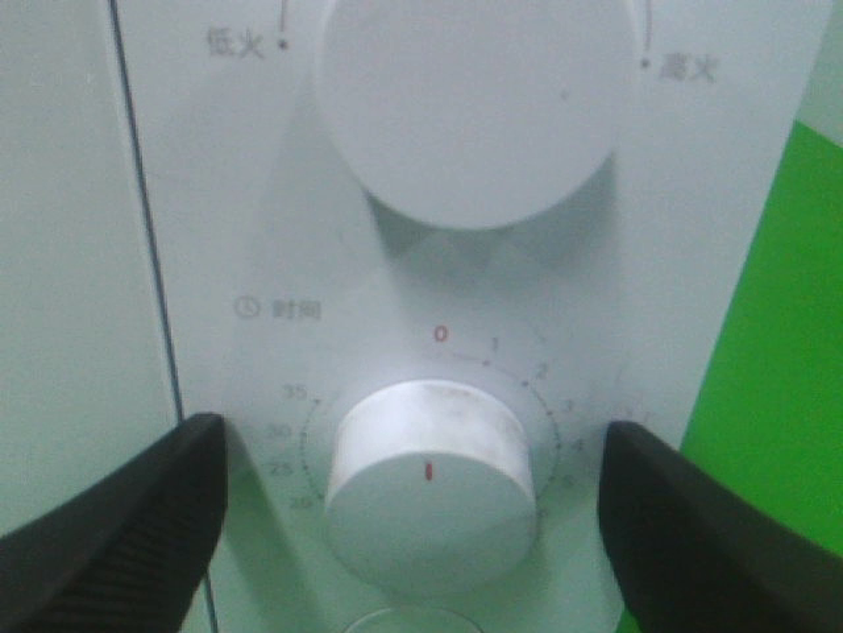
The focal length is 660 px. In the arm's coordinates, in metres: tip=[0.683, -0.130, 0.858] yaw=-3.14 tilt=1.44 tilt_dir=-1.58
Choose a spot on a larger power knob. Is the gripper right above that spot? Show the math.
Larger power knob: pixel (468, 99)
Where the gripper would land: (423, 464)
Gap right in the image ≈ 0.000 m
Gap up in the image ≈ -0.013 m, after correcting for the viewing angle (in raw pixels, the point is above the landing spot)
Image right, in the arm's axes = (cos(yaw), sin(yaw)) = (cos(-3.14), sin(-3.14)) = (-1.000, -0.002)
Image up, in the arm's axes = (-sin(yaw), cos(yaw)) = (0.002, -1.000)
Move = gap right × image right + gap up × image up = 0.000 × (-1.000, -0.002) + (-0.013) × (0.002, -1.000) = (0.000, 0.013) m
New position = tip + move = (0.683, -0.130) + (0.000, 0.013) = (0.683, -0.117) m
Length of the move = √(0.000² + 0.013²) = 0.013 m
Lined up (within 0.02 m)? 0.013 < 0.02, so yes
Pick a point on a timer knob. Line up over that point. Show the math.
Timer knob: pixel (428, 482)
Where the gripper would land: (423, 464)
Gap right in the image ≈ 0.000 m
Gap up in the image ≈ -0.012 m
Image right, in the arm's axes = (cos(yaw), sin(yaw)) = (cos(-3.14), sin(-3.14)) = (-1.000, -0.002)
Image up, in the arm's axes = (-sin(yaw), cos(yaw)) = (0.002, -1.000)
Move = gap right × image right + gap up × image up = 0.000 × (-1.000, -0.002) + (-0.012) × (0.002, -1.000) = (0.000, 0.012) m
New position = tip + move = (0.683, -0.130) + (0.000, 0.012) = (0.683, -0.118) m
Length of the move = √(0.000² + 0.012²) = 0.012 m
Lined up already (within 0.02 m)? 0.012 < 0.02, so yes
